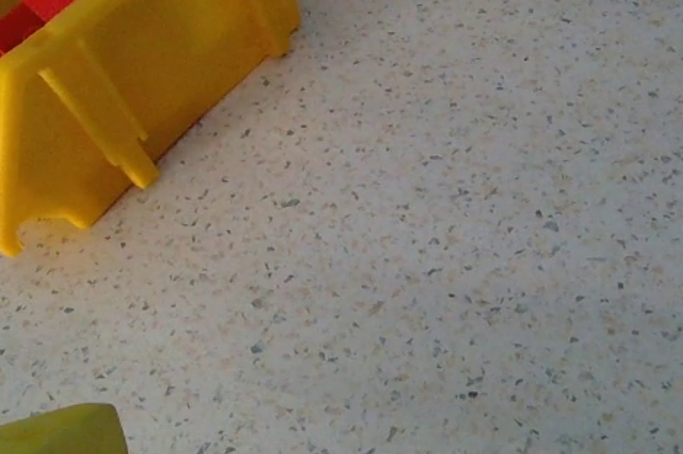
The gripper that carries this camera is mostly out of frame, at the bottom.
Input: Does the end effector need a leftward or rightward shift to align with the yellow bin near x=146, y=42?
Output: Left.
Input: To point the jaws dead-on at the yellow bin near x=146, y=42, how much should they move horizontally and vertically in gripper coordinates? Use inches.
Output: 3.7 inches left, then 1.5 inches up.
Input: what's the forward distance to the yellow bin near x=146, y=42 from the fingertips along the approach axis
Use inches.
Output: Roughly 5.9 inches.
